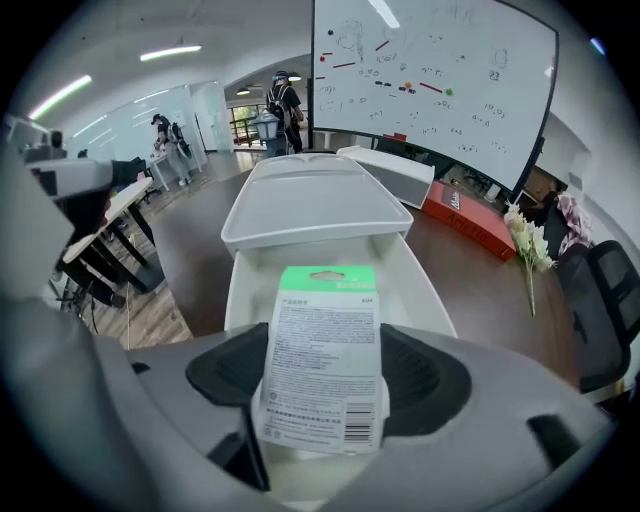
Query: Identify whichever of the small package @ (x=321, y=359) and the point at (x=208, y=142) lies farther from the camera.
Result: The point at (x=208, y=142), by depth.
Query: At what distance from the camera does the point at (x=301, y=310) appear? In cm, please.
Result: Roughly 9.3 cm from the viewpoint.
